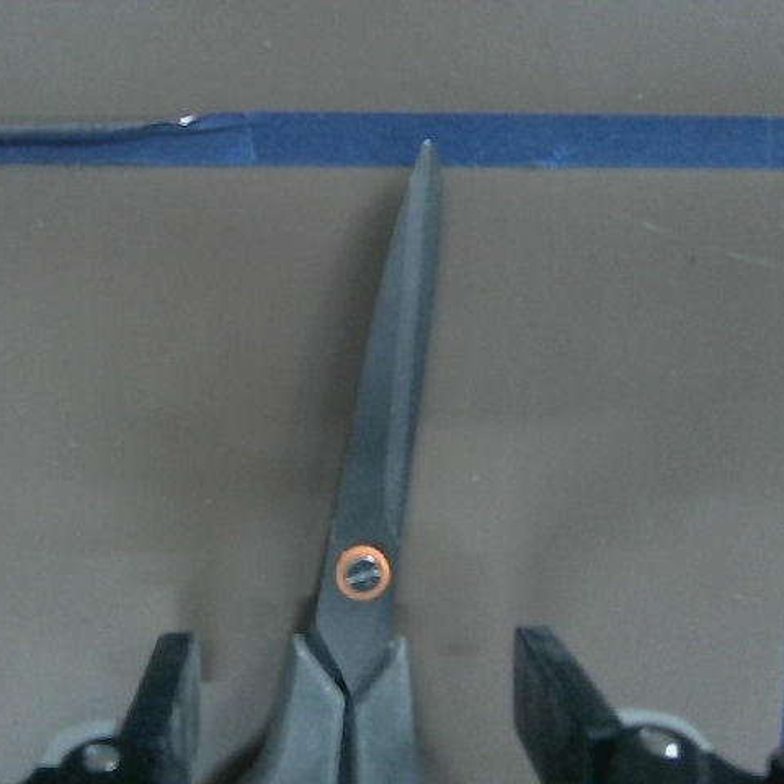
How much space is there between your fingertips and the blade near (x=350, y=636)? 1.7 centimetres
